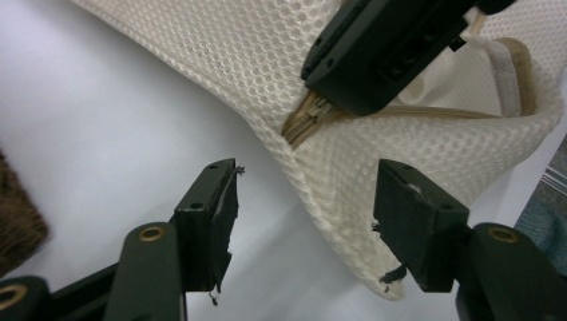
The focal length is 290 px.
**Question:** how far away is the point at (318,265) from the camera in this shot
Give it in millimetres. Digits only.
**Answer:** 128

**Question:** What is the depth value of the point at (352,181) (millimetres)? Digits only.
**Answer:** 107

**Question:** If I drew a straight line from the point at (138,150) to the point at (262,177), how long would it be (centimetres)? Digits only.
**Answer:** 6.7

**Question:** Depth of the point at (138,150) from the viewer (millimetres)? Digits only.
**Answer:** 153

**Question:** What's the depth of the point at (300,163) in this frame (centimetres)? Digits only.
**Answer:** 11.5

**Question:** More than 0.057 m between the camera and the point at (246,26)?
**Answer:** yes

